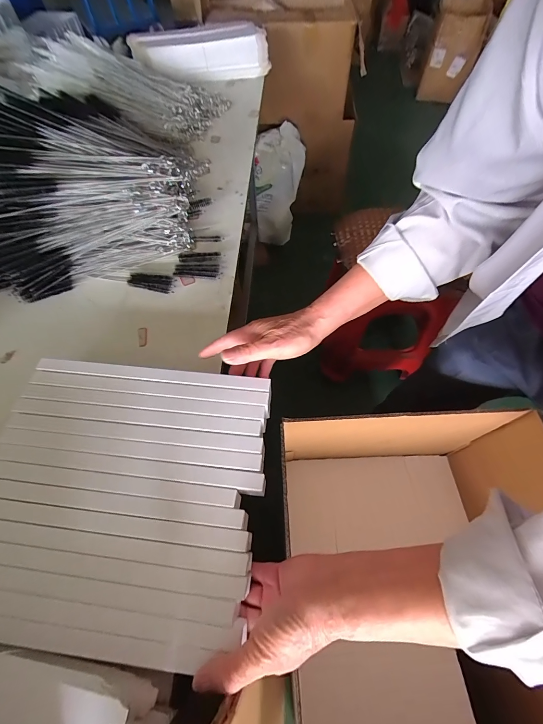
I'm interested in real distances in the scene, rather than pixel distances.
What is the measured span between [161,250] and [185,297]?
0.369ft

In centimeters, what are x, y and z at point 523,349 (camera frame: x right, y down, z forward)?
(36.3, -1.8, 44.3)

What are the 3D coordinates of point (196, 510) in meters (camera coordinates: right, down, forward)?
(-0.079, 0.155, 0.321)

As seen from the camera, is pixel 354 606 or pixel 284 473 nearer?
pixel 354 606

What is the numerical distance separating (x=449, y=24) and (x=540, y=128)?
2.035 metres

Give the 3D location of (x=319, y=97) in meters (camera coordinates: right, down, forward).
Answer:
(0.167, -0.923, 1.073)

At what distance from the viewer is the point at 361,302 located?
1.221 ft

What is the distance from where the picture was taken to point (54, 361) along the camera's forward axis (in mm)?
410

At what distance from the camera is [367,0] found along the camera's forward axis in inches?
66.90

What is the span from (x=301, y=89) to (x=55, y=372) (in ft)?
3.839

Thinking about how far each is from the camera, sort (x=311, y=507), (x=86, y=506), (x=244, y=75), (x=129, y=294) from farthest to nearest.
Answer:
(x=244, y=75) > (x=311, y=507) > (x=129, y=294) > (x=86, y=506)

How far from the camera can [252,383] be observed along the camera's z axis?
1.289 feet

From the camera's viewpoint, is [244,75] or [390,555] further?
[244,75]

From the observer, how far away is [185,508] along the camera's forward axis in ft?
1.057

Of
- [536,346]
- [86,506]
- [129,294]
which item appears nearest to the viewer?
[86,506]

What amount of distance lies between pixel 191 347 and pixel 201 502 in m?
0.246

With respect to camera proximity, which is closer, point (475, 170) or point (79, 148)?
point (475, 170)

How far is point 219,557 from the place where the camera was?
30.1cm

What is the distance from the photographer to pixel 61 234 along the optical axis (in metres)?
0.513

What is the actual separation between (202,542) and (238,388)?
0.560 ft

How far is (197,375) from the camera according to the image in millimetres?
397

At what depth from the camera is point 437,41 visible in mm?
1554

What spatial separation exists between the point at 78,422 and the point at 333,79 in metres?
1.308
